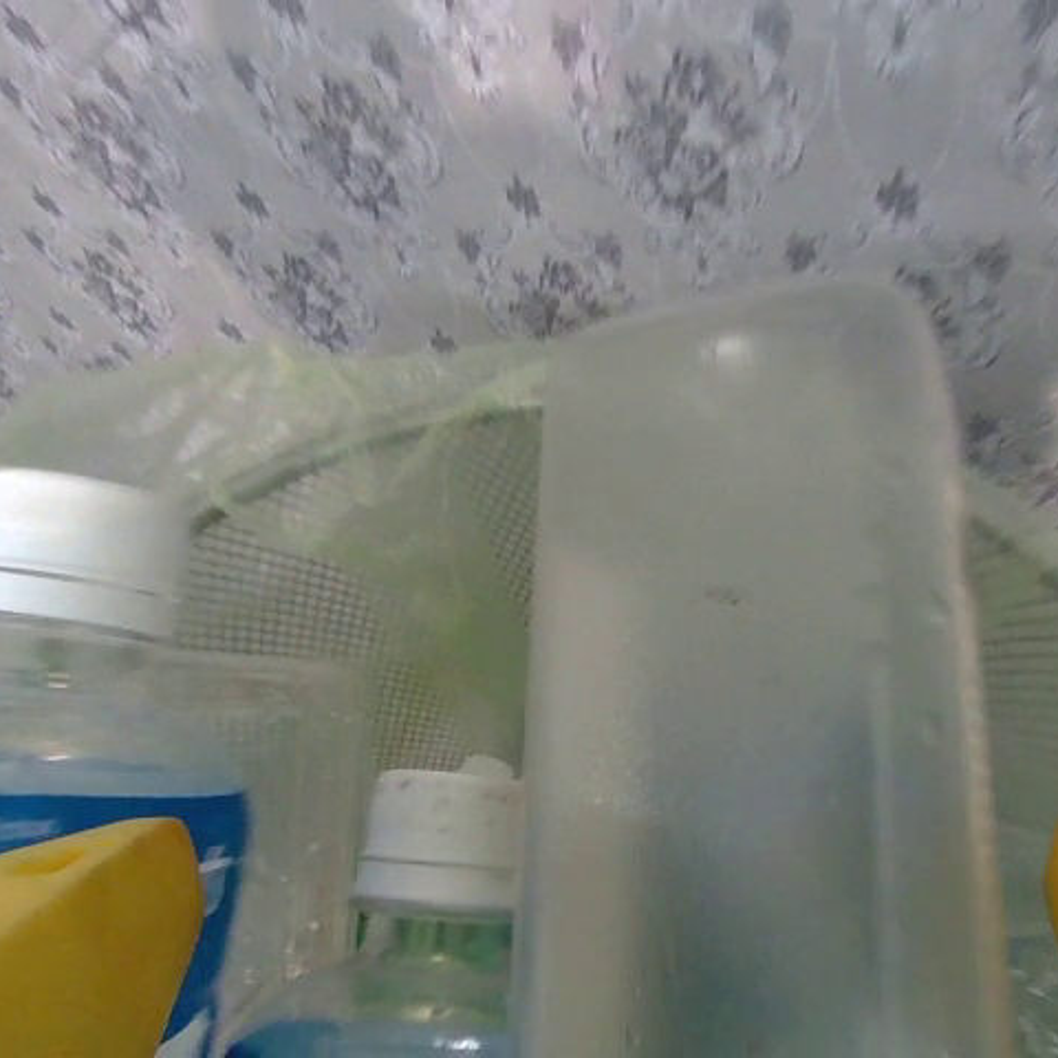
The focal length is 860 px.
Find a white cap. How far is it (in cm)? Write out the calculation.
Pixel: (47, 545)
Opposite edges: (50, 619), (71, 477)
Apparent size = √((71 − 50)² + (619 − 477)²) = 144 px
Real size ≈ 2.2 cm
Depth = focal length × real size ÷ apparent size = 860 × 2.2 ÷ 144 = 13.1 cm
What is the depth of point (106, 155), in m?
0.325
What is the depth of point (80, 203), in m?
0.353
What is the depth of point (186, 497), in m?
0.196
